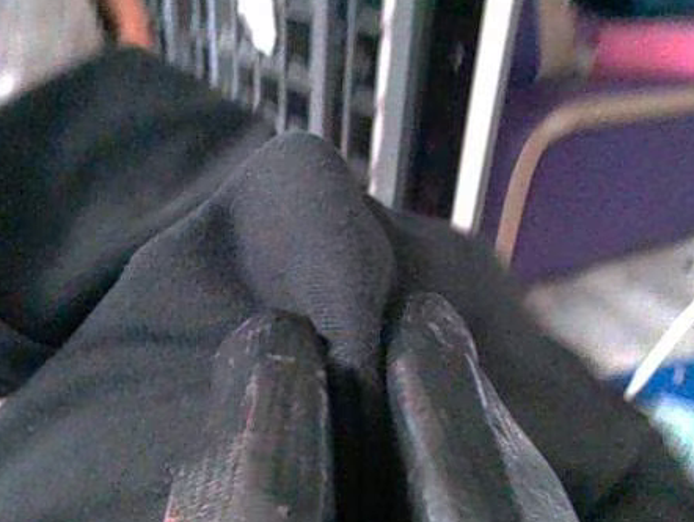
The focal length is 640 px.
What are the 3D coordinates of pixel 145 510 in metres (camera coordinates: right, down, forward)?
(-0.029, 0.035, 0.087)

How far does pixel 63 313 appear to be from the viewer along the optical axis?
120 mm

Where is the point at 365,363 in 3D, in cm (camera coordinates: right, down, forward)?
(0.2, 1.2, 7.6)

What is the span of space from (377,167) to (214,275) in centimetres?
93.4

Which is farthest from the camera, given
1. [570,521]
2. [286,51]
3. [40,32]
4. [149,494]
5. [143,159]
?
[286,51]

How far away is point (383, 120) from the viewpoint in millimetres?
1000

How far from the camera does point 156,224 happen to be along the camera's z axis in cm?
13.0

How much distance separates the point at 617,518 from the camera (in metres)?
0.101

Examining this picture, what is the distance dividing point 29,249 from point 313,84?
1.008 meters

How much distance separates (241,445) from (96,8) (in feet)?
3.006

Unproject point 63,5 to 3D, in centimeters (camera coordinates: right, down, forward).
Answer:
(-35.7, -32.1, 78.4)

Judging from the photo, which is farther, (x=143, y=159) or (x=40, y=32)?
(x=40, y=32)

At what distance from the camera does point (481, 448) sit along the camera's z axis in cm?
6.1

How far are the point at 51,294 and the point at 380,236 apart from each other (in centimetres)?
6.9

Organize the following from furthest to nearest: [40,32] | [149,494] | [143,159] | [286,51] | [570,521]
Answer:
[286,51] > [40,32] > [143,159] > [149,494] > [570,521]

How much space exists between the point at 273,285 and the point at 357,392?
29mm

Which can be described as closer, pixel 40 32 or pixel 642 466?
pixel 642 466

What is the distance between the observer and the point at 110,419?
0.099 metres

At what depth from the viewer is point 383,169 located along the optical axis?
3.334ft

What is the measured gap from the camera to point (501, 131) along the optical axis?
109.5 cm

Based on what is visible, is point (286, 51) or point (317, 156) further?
point (286, 51)

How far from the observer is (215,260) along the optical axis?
0.111 metres

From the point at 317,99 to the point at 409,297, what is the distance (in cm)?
104.6
